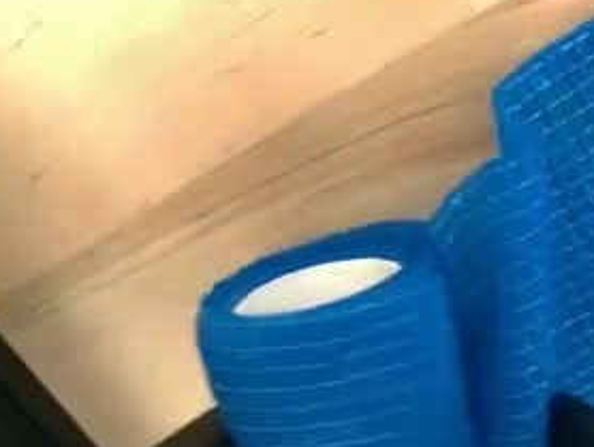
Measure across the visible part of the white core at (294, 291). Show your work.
Physical size ≈ 2.1 cm
Edge pixels: (235, 308), (398, 264)
Size in the image = √((398 - 235)² + (308 - 264)²) = 169 px
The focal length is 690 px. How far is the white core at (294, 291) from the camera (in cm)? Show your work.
Depth = focal length · physical size / size in the image = 690 · 2.1 / 169 = 8.6 cm
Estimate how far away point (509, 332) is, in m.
0.093
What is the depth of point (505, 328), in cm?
9.3
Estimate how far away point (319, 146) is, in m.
0.096
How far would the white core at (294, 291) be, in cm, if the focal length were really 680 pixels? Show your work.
Depth = focal length · physical size / size in the image = 680 · 2.1 / 169 = 8.4 cm
